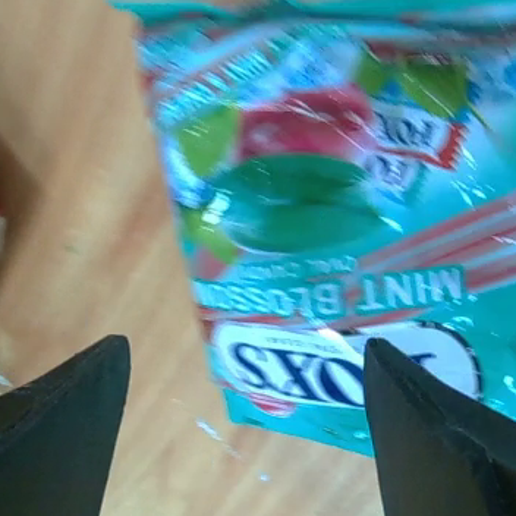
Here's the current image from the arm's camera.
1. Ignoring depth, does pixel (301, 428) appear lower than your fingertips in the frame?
yes
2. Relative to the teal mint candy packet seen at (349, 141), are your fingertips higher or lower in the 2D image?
lower
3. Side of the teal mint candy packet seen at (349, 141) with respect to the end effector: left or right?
right
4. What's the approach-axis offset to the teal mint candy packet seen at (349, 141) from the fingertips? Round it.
0.05 m
